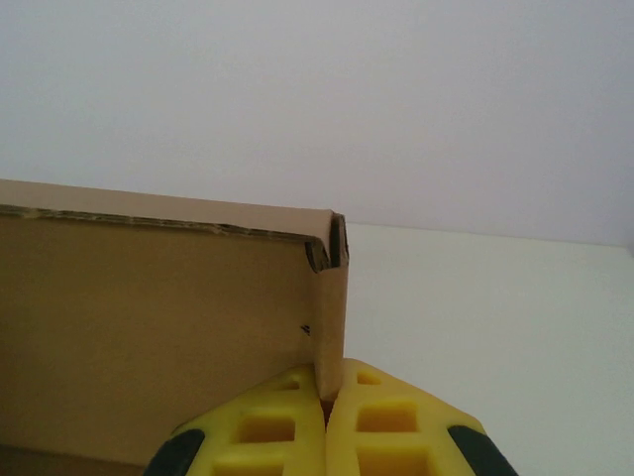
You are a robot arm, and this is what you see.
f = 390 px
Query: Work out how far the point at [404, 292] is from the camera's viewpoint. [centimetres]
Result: about 45.2 cm
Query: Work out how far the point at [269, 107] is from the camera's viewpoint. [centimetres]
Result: about 44.1 cm
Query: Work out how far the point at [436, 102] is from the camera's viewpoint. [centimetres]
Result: about 43.1 cm
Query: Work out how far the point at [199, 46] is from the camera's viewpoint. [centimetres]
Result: about 40.1 cm
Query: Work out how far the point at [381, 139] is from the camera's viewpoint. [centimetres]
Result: about 46.1 cm
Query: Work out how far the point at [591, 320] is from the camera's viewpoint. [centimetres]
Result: about 43.5 cm
